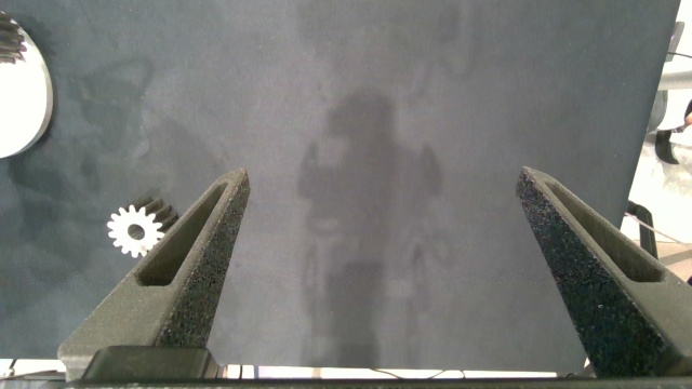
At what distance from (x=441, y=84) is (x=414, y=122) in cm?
4.0

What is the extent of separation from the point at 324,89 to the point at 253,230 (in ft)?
0.499

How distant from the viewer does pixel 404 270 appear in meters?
0.357

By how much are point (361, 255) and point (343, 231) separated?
3.1cm

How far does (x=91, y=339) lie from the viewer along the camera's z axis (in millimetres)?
65

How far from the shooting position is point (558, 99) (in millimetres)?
312

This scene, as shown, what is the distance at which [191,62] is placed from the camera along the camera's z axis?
304 millimetres

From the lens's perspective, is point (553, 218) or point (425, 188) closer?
point (553, 218)

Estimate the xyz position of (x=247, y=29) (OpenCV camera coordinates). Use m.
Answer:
(-0.088, -0.141, 0.297)

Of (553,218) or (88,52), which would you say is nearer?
(553,218)

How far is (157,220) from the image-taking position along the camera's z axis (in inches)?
12.49

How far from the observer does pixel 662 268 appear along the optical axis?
81 mm

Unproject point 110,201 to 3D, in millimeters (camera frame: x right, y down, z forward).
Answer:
(-232, 6, 337)

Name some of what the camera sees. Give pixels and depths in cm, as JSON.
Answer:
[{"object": "larger gear", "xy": [136, 229], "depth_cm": 32.4}, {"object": "white disc", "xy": [20, 97], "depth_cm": 30.4}]

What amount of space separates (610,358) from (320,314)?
31.9 cm

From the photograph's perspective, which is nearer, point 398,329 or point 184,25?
point 184,25

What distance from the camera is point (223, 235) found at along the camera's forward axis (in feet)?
0.334

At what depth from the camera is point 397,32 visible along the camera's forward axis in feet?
0.979
